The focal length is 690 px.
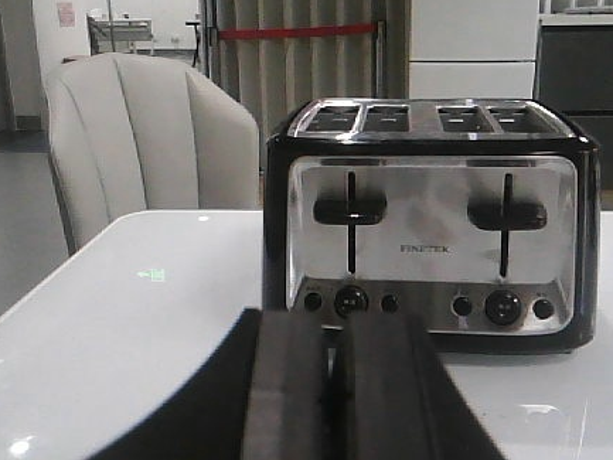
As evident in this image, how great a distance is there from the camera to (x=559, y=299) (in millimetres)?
521

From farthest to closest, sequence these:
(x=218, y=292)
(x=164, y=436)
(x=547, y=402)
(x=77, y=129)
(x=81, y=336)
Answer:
(x=77, y=129)
(x=218, y=292)
(x=81, y=336)
(x=547, y=402)
(x=164, y=436)

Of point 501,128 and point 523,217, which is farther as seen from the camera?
point 501,128

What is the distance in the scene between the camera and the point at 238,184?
66.28 inches

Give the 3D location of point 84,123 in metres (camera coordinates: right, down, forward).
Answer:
(-0.483, -0.232, 1.531)

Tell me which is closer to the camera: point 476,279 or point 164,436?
point 164,436

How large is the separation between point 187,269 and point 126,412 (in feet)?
0.884

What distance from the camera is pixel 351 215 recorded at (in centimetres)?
51.3

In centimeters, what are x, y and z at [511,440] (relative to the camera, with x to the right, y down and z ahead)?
(13.2, 13.5, 44.8)

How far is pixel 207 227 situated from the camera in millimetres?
894

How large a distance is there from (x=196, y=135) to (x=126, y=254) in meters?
0.895

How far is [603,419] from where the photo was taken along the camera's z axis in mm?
468

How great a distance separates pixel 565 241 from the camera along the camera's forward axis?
0.508 m

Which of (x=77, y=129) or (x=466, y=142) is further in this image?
(x=77, y=129)

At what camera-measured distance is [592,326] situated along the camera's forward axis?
21.10 inches

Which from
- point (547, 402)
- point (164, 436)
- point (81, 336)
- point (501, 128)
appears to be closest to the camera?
point (164, 436)

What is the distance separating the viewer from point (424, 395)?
3.65 inches

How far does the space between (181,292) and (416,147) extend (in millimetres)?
305

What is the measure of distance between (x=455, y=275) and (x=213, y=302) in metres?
0.250

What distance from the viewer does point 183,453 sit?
7.8cm

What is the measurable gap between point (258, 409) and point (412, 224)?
442 millimetres

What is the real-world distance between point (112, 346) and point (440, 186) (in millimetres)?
303

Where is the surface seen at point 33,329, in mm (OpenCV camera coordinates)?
(-240, 87, 629)
